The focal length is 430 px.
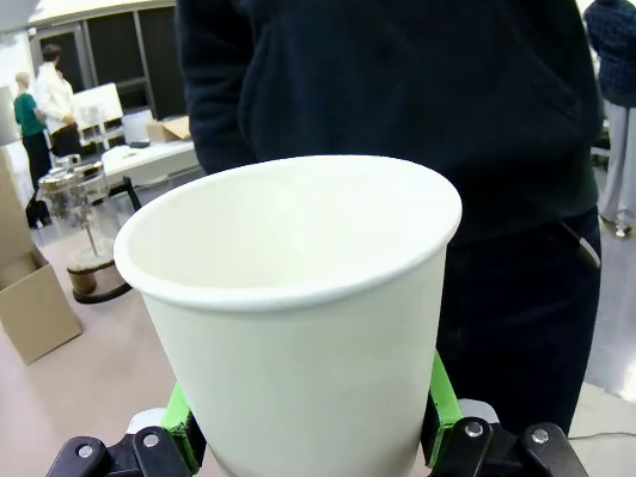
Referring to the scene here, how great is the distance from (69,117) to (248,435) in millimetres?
4152

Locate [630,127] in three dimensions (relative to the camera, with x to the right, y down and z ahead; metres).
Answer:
(1.830, -0.667, 2.024)

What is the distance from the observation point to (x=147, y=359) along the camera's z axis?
38.9 centimetres

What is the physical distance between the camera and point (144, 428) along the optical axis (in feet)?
0.31

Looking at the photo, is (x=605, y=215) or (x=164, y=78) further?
(x=164, y=78)

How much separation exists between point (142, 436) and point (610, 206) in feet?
9.89

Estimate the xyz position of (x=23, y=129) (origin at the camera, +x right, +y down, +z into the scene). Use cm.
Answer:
(-289.3, -112.1, 353.3)

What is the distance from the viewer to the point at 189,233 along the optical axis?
0.12 m

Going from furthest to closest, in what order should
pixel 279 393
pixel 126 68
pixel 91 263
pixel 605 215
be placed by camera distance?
pixel 126 68
pixel 605 215
pixel 91 263
pixel 279 393

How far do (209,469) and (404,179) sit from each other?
0.816ft

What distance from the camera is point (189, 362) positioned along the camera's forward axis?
0.08 m

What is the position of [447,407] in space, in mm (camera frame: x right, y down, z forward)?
(34, 43, 104)

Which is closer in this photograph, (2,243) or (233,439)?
(233,439)

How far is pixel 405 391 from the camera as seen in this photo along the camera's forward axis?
0.09m

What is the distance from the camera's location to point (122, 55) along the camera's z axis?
5.31 m

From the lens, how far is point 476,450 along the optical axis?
8.6cm

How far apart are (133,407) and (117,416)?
17 mm

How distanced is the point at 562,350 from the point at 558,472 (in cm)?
29.7

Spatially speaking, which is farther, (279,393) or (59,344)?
(59,344)

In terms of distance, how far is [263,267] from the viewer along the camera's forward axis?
0.13m

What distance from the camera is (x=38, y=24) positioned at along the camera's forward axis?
4412 millimetres

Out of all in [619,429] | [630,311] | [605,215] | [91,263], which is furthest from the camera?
[605,215]

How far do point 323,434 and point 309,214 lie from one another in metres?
0.07
